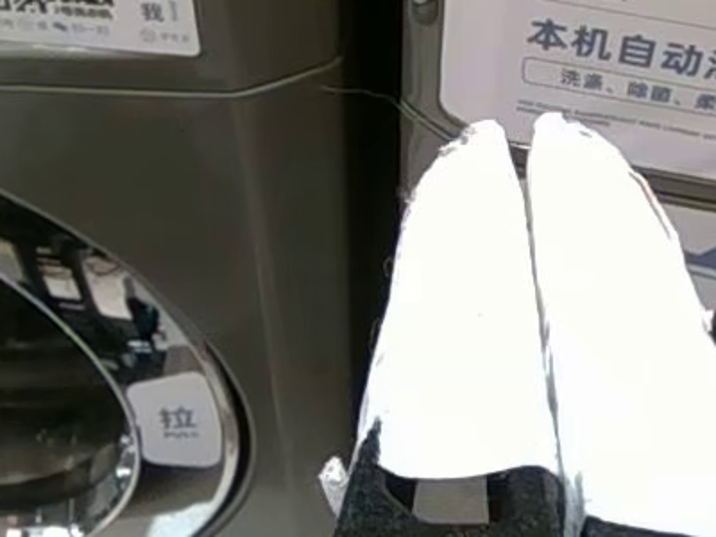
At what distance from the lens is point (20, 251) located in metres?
0.629

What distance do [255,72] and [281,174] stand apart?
0.070 meters

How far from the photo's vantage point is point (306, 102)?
0.539 metres

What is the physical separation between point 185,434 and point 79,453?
10.8 cm

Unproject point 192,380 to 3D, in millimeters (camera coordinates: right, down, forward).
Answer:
(-97, 65, 708)

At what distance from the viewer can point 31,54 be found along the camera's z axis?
1.670 ft

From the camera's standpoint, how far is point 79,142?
1.806 feet

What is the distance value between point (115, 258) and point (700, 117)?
32.0cm

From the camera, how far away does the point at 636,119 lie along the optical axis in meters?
0.448

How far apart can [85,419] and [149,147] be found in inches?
11.52

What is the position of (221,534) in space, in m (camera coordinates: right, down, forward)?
(-0.098, 0.191, 0.868)

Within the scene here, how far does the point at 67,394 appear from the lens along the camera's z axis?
76.1cm

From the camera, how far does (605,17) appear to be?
1.357 ft

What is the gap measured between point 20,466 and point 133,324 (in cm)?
23.1

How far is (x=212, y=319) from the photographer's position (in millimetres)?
658

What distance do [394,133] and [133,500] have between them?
1.213ft

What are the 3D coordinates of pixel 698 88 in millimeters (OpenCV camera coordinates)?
(127, -67, 428)

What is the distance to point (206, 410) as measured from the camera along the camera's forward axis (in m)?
0.734
